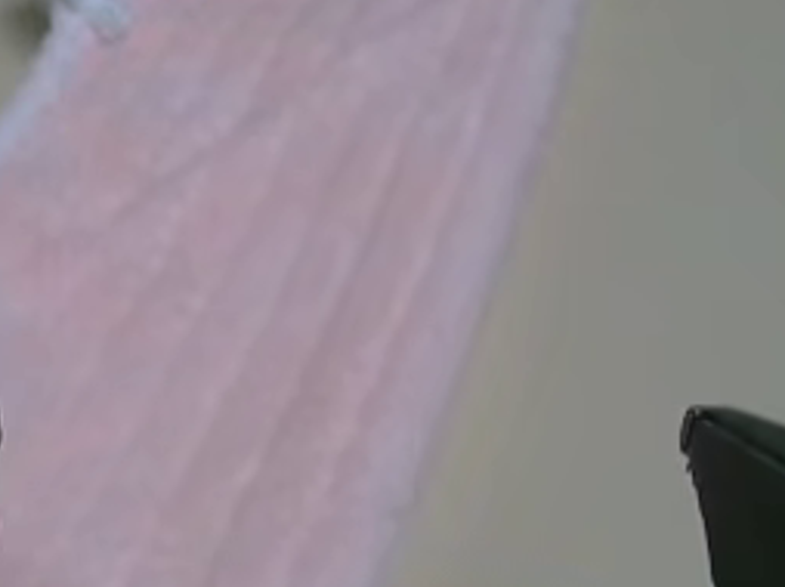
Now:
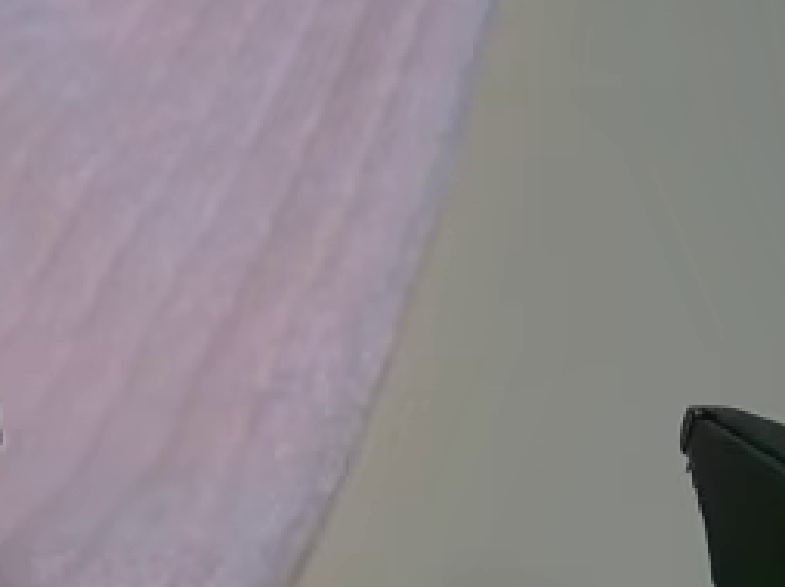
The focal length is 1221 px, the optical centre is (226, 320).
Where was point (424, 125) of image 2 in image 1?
[383, 467]
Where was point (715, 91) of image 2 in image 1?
hidden
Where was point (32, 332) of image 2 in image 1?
out of view
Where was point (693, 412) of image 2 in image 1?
on the gripper
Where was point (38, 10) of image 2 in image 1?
out of view
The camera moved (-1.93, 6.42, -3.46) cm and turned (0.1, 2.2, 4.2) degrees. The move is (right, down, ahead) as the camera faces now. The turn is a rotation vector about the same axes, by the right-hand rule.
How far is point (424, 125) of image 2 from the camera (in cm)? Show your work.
Match in image 1: (383, 467)
Lens distortion: small
With the camera's turn undone = (383, 467) rotated by (-0.1, -2.2, -4.2) degrees = (346, 458)
Disparity in y = 458 - 125 = 333 px
Pixels from centre = 458 - 320 = 138 px
Depth = (focal length * move down - pixels from centre * move ahead) / disparity = (1221 * 6.42 - 138 * (-3.46)) / 333 = (7838.82 - (-477.48)) / 333 = 8316.3 / 333 = 25.0 cm
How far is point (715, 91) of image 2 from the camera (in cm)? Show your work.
Match in image 1: hidden, so can't triangulate
Estimated depth ~ 25.6 cm
